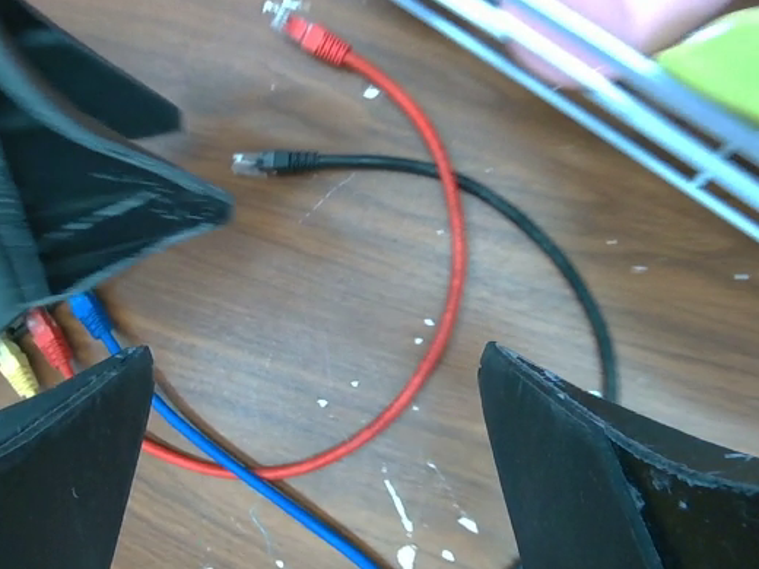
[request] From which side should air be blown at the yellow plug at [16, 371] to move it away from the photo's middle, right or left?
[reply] right
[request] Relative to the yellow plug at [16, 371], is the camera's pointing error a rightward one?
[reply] yes
